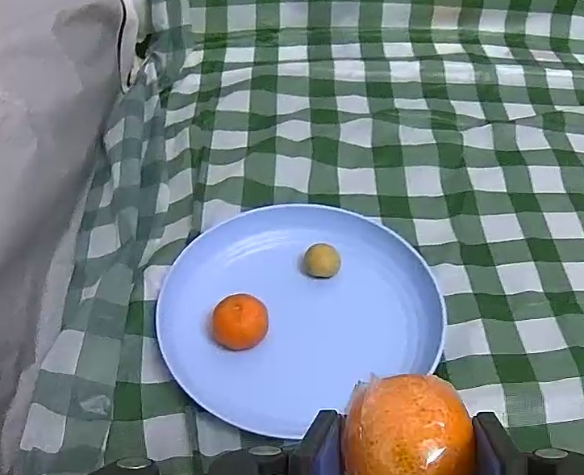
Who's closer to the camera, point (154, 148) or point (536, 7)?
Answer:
Point (154, 148).
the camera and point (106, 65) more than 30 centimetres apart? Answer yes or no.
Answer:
Yes.
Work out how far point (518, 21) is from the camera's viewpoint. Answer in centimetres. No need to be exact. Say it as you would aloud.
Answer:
Sixty-six centimetres.
